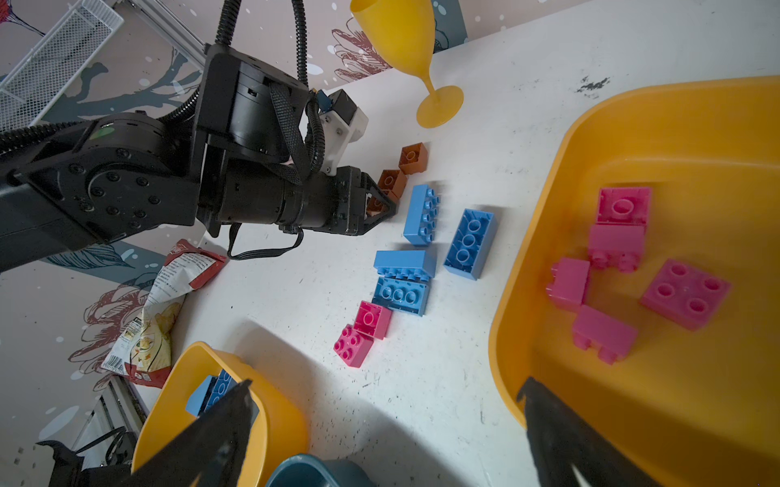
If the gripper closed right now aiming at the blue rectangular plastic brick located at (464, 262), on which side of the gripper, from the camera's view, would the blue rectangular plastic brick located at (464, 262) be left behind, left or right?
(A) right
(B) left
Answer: A
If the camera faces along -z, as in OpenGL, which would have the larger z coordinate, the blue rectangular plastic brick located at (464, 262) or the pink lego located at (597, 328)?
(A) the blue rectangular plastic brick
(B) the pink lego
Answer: B
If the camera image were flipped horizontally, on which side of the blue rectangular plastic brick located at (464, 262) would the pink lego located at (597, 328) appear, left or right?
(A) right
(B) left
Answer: B
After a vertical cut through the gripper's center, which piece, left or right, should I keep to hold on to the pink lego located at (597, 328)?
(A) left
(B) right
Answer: B
